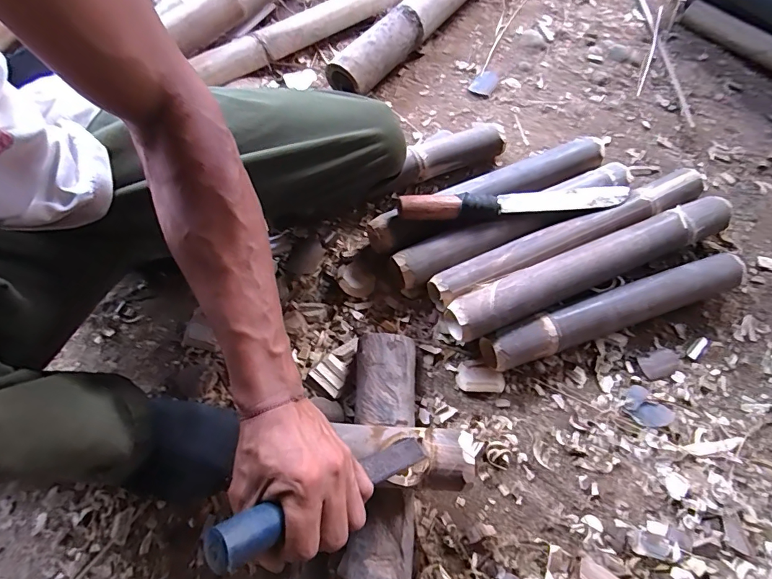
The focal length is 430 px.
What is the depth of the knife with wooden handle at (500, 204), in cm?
59.9
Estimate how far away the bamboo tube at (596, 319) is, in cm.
57.6
